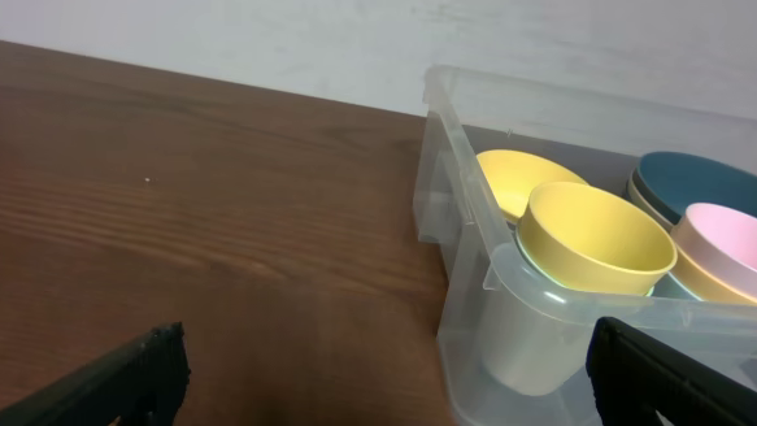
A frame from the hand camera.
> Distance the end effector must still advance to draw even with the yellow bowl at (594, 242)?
13.3 cm.
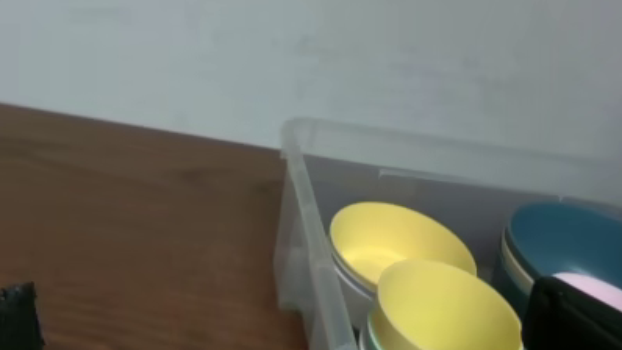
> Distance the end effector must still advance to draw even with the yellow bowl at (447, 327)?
13.3 cm.
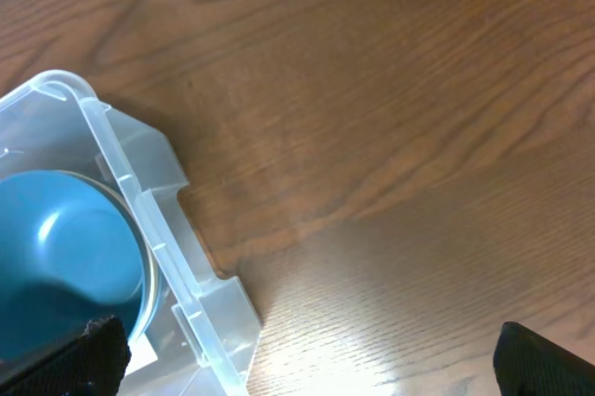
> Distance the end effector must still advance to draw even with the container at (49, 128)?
23.1 cm.
